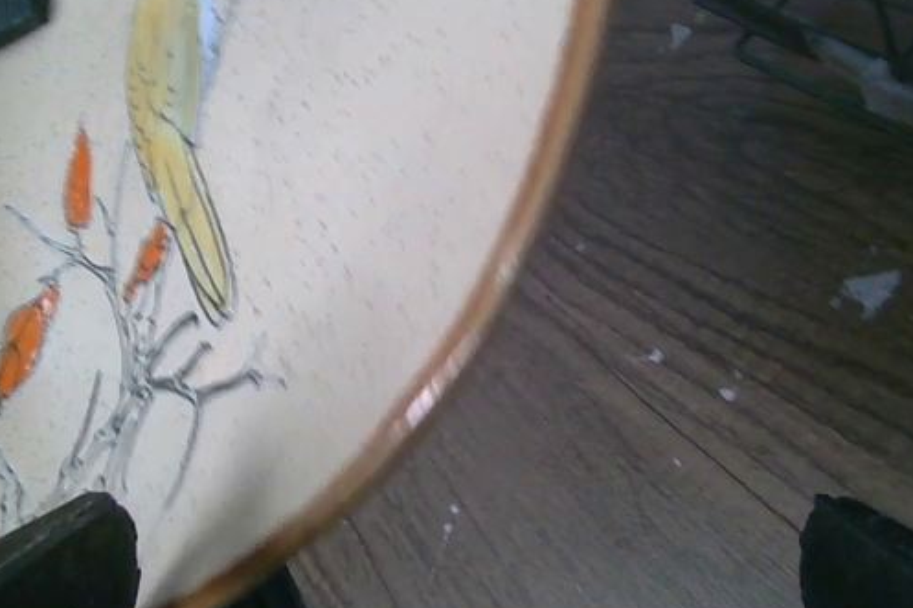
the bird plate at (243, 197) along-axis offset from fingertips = 4.2 cm
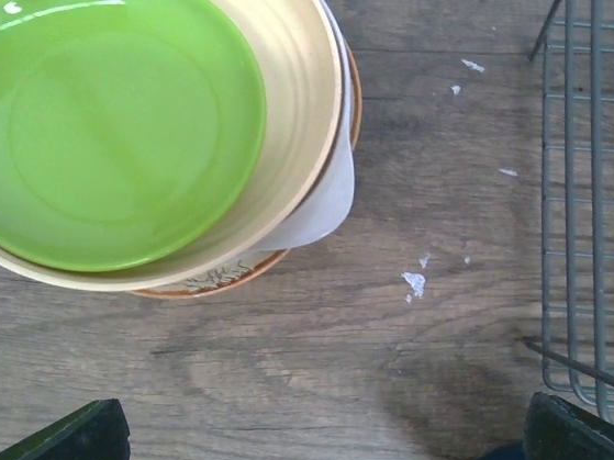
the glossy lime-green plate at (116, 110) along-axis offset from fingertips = 15.8 cm
